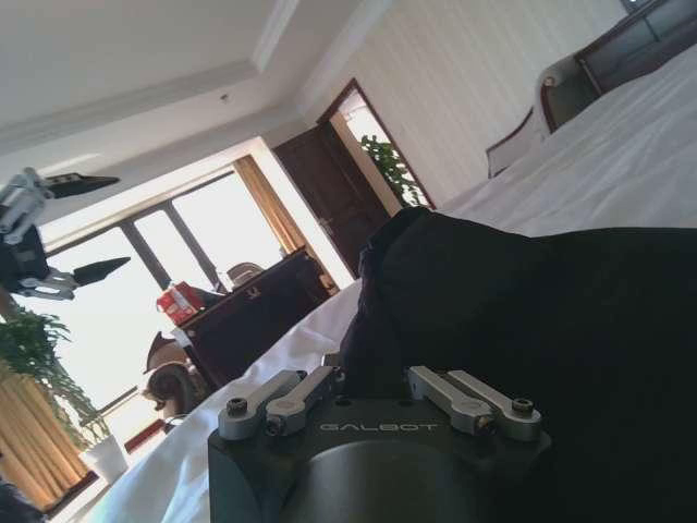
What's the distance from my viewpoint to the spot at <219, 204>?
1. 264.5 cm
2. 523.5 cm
2
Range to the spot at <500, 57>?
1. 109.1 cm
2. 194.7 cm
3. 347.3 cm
3
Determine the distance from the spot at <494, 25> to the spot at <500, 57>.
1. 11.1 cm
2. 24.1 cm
2
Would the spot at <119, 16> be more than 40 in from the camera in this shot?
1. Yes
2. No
1
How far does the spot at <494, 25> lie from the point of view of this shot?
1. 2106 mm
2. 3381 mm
2
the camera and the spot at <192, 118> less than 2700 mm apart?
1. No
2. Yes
1
